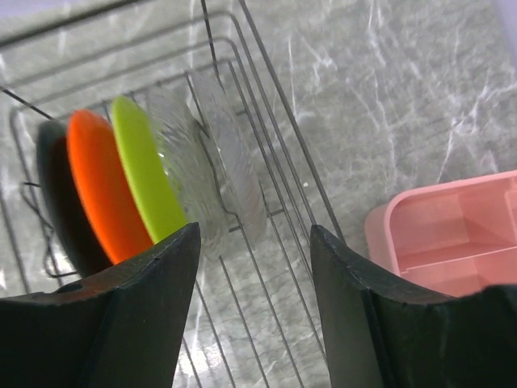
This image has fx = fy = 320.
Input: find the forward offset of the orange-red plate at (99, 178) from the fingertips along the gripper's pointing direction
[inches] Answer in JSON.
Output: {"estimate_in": 2.0}
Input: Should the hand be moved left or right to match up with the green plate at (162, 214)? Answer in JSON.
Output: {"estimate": "left"}
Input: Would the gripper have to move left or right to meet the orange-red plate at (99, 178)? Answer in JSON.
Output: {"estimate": "left"}
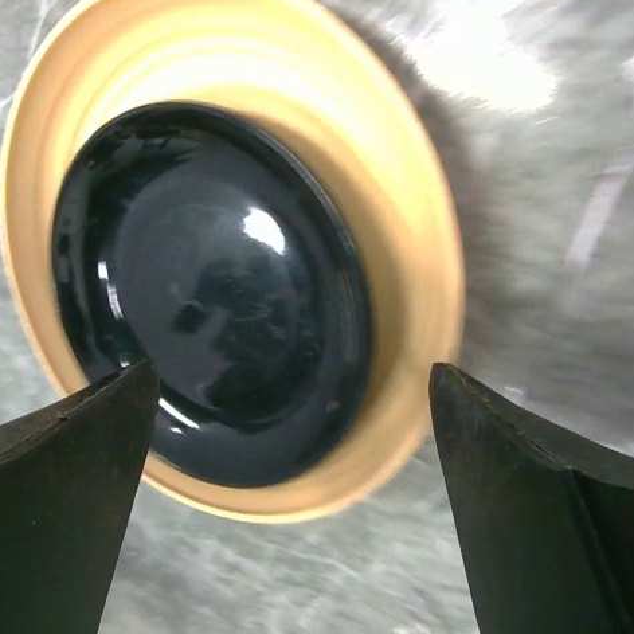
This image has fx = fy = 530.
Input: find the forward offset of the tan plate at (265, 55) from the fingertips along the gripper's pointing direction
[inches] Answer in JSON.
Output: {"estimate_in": 3.4}
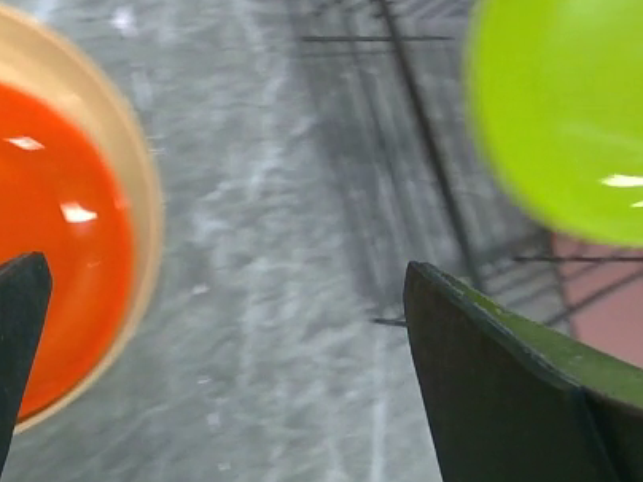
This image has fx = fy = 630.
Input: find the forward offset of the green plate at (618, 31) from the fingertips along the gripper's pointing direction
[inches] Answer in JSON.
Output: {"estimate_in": 4.9}
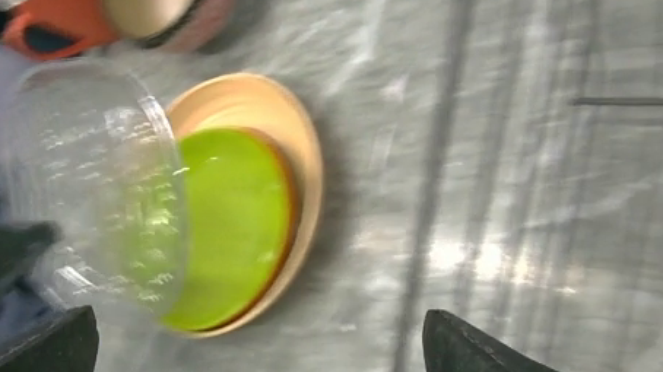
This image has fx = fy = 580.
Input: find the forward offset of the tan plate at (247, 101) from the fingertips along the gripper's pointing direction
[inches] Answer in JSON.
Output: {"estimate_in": 11.3}
